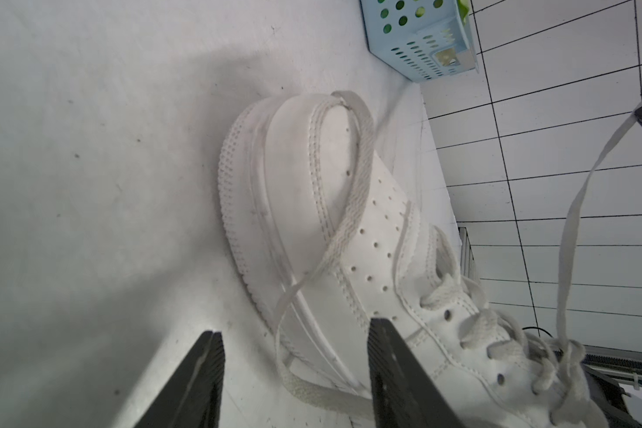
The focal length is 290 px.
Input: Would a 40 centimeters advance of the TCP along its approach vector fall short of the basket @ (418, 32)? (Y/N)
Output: N
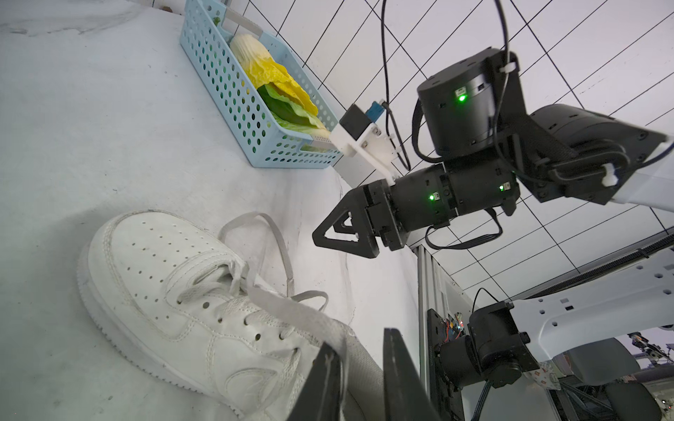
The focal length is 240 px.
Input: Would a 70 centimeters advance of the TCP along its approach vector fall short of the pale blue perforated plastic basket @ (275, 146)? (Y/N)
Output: N
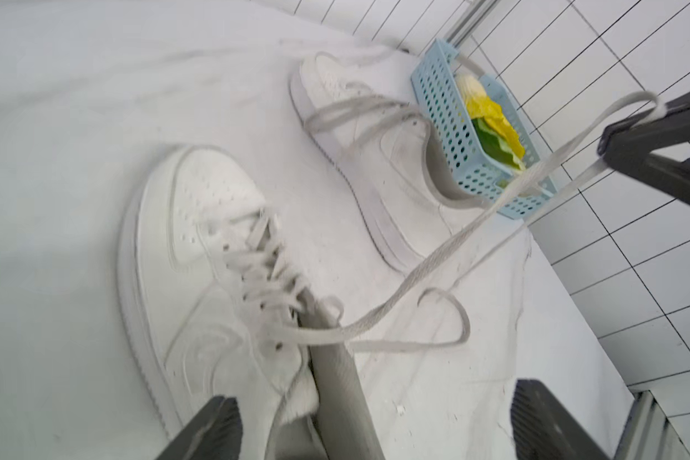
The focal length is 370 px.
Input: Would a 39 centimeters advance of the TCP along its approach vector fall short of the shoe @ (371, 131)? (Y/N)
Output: N
